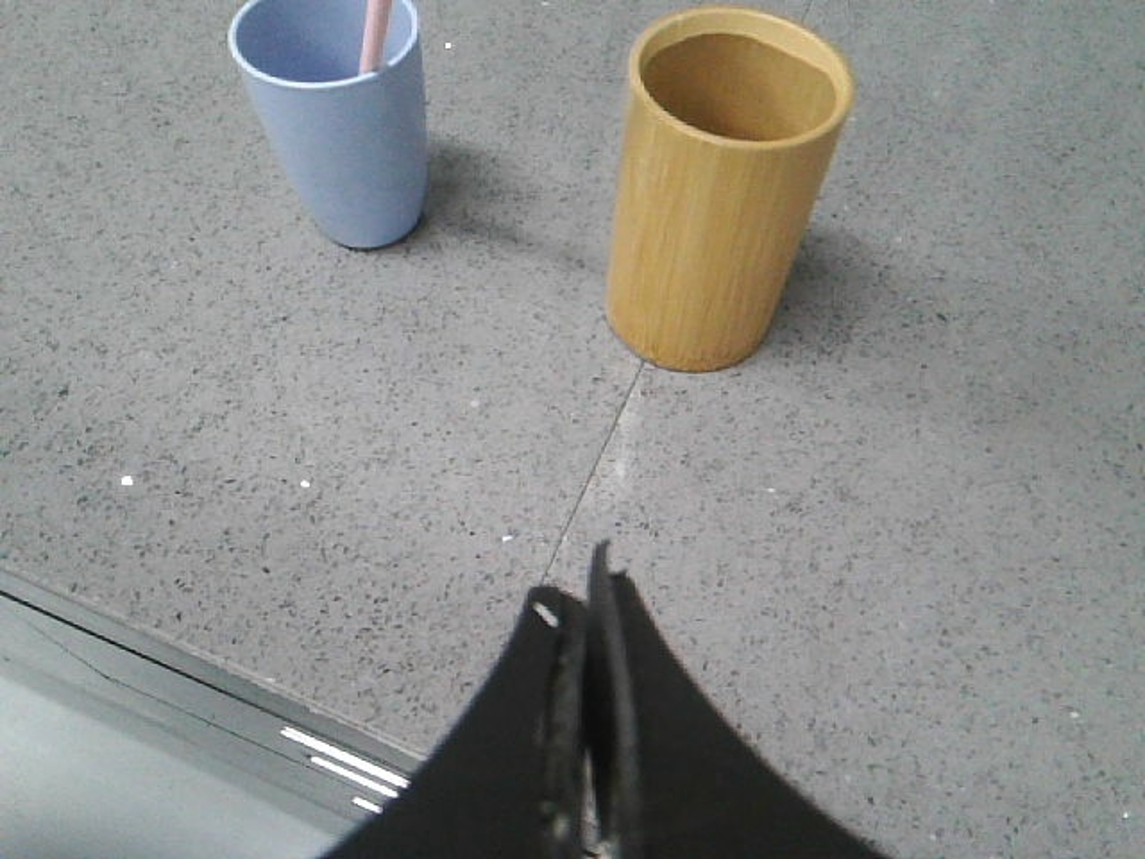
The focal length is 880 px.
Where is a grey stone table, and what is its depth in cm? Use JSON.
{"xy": [931, 539], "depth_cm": 36.2}
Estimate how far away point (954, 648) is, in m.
0.337
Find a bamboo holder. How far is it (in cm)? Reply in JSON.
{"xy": [725, 188], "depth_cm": 31.4}
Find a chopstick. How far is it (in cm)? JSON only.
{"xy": [378, 33], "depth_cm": 34.3}
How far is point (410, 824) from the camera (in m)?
0.065
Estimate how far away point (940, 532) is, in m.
0.364
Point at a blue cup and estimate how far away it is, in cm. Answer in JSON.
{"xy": [342, 126], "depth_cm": 36.4}
